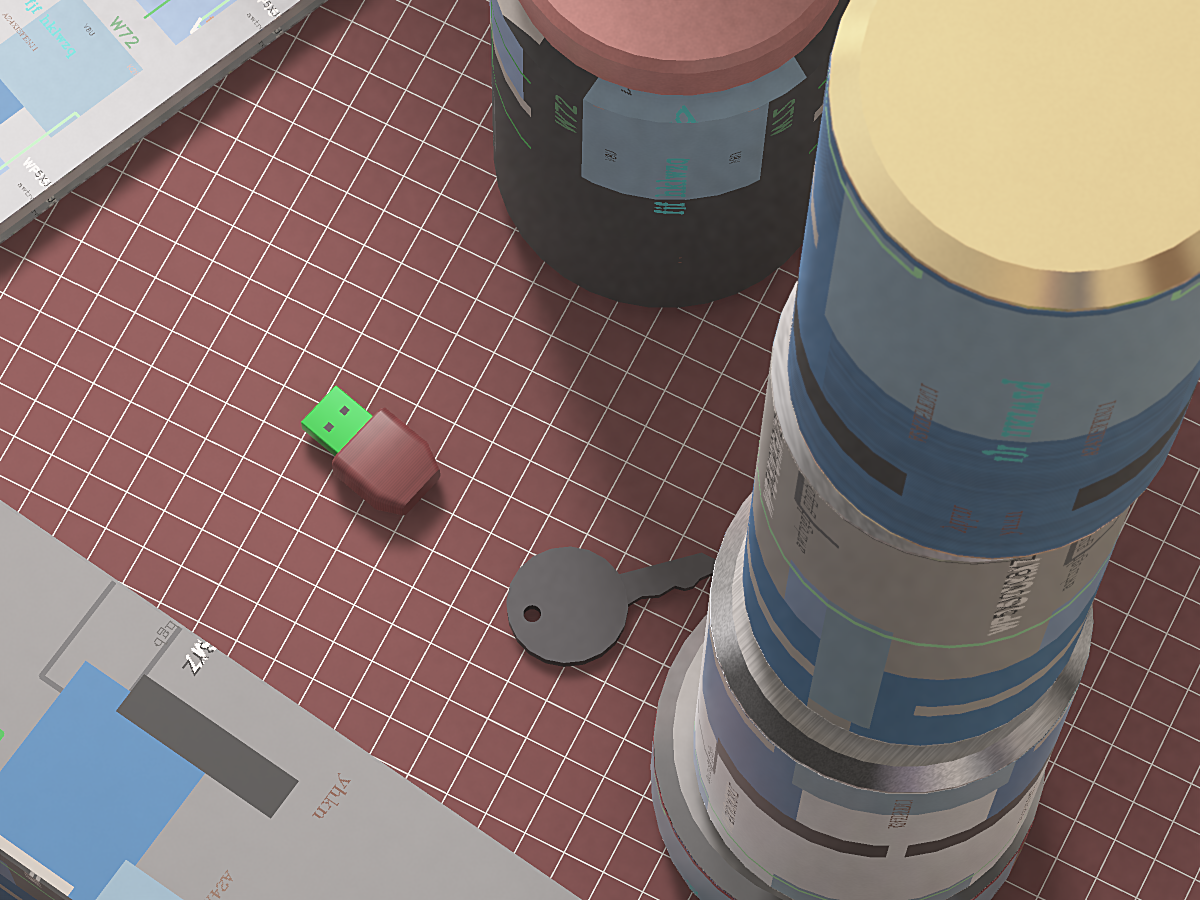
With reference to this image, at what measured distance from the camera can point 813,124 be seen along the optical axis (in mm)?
972

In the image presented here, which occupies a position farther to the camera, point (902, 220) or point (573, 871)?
point (573, 871)

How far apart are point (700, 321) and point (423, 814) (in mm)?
165

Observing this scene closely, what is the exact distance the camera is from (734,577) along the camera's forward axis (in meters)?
0.870

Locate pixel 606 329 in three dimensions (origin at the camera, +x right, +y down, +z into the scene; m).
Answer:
(0.002, -0.028, 1.041)

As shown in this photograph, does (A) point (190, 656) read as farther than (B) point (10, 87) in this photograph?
No

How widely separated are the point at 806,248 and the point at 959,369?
0.045 m

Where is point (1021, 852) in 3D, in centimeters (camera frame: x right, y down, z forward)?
(9.3, 8.9, 100.2)

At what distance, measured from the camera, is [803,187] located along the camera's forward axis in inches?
39.56

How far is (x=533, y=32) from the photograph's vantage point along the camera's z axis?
0.939m

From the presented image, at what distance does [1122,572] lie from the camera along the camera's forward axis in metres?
1.024

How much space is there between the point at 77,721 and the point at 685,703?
0.436 feet

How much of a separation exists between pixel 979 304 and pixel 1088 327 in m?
0.016

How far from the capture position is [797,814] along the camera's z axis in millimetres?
896

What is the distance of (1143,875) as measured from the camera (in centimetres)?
100.1

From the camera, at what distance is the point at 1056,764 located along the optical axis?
3.309ft

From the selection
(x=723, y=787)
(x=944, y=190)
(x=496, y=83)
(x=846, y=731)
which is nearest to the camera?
(x=944, y=190)
